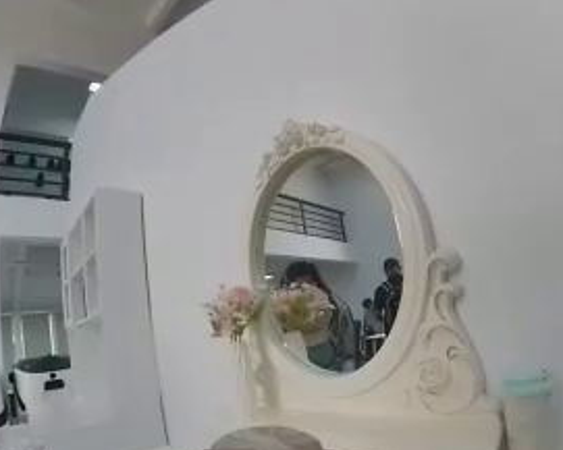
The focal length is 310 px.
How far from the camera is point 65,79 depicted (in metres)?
4.389

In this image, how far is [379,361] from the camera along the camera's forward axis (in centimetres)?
60.0

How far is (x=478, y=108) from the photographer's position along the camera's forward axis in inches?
23.13

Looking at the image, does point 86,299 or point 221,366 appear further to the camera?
point 86,299

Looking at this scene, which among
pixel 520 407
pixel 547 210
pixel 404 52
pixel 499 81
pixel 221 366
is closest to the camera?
pixel 520 407

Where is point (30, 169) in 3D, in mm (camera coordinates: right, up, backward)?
(-3069, 859, -3373)

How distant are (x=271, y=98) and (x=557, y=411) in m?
1.077

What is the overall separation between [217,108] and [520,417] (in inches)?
51.67

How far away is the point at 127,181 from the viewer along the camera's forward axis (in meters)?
1.888

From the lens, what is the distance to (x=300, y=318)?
0.876 m

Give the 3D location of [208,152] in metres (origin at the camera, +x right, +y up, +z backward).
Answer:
(-0.278, 0.289, -1.236)

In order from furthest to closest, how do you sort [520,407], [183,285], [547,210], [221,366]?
[183,285] → [221,366] → [547,210] → [520,407]

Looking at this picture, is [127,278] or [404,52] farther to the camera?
[127,278]

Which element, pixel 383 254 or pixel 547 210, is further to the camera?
pixel 383 254

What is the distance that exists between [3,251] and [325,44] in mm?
3885

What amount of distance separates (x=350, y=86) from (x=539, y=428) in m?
0.844

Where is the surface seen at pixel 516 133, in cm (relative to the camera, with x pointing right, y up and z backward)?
(43.7, 19.4, -53.4)

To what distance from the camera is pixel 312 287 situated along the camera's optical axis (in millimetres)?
860

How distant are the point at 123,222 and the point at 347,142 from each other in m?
1.266

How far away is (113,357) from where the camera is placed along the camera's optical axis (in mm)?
1243

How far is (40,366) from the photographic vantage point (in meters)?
1.970

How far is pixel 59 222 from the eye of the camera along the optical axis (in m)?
3.205

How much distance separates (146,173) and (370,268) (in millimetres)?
1398
